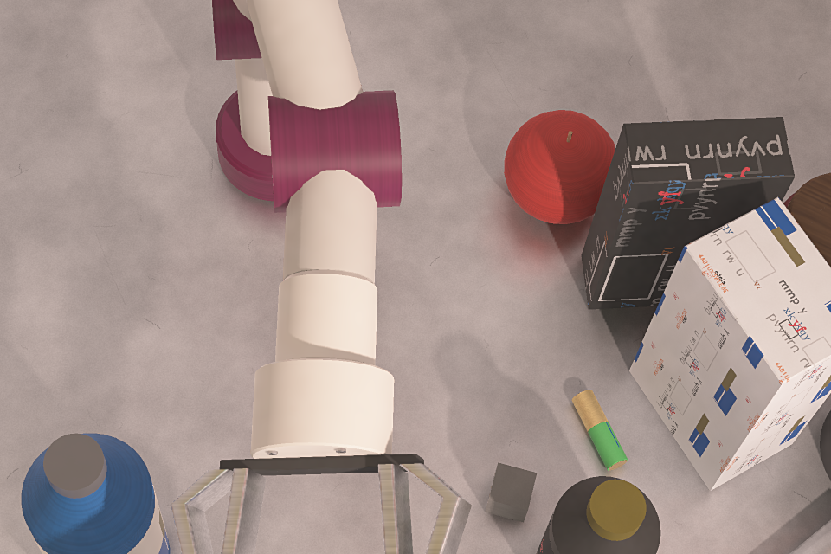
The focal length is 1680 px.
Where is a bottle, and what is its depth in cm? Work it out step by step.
Location: (93, 499)
Edges: (22, 493), (155, 493)
Apparent size = 155 - 22 = 133 px
Real size ≈ 6.9 cm
Distance from the camera = focal length · real size / apparent size = 1680 · 6.9 / 133 = 87.2 cm
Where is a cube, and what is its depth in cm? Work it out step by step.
Location: (511, 492)
Edges: (504, 517), (517, 468)
Apparent size = √((517 - 504)² + (517 - 468)²) = 51 px
Real size ≈ 3.1 cm
Distance from the camera = focal length · real size / apparent size = 1680 · 3.1 / 51 = 102.1 cm
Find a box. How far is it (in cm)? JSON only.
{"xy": [676, 199], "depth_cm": 95.1}
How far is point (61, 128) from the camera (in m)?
1.120
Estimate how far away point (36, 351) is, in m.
1.052
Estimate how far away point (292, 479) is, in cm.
102.5
